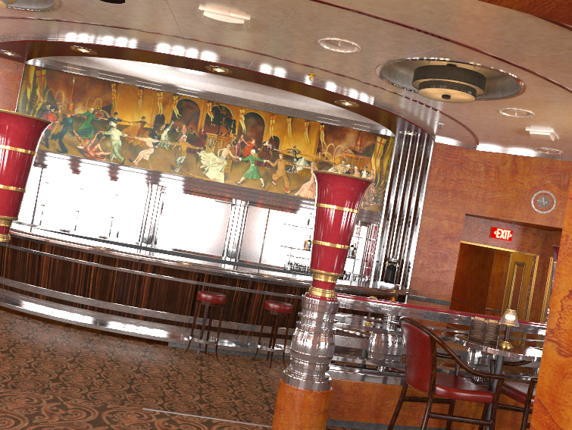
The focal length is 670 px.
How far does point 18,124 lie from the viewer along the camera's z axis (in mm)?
3871

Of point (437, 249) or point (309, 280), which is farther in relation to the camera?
point (437, 249)

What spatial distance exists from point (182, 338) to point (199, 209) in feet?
11.7

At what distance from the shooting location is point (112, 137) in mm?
11066

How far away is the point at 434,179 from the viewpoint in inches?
449

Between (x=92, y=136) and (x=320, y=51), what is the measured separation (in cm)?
517

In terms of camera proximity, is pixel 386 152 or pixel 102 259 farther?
pixel 386 152

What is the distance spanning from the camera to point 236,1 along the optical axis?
611 cm

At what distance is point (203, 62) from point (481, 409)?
5.52 meters

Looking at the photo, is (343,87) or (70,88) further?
(70,88)

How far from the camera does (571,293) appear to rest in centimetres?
211

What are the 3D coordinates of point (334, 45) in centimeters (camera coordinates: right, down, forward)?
(51, -179, 710)

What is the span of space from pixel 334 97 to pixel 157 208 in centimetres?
373

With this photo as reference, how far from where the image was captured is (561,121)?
8553 mm

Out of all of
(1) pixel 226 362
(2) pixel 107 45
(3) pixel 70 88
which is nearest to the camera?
(1) pixel 226 362

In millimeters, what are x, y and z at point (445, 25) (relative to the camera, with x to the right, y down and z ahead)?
(1371, -1632, 5775)

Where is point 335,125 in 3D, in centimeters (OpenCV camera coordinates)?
(84, -153, 1148)

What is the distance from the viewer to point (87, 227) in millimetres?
11214

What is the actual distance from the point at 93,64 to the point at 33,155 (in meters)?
7.46

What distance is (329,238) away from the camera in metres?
4.08

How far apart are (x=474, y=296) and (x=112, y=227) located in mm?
8050

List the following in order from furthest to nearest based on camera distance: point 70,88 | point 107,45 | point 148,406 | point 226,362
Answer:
point 70,88 → point 107,45 → point 226,362 → point 148,406

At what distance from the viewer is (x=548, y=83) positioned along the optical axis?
695cm
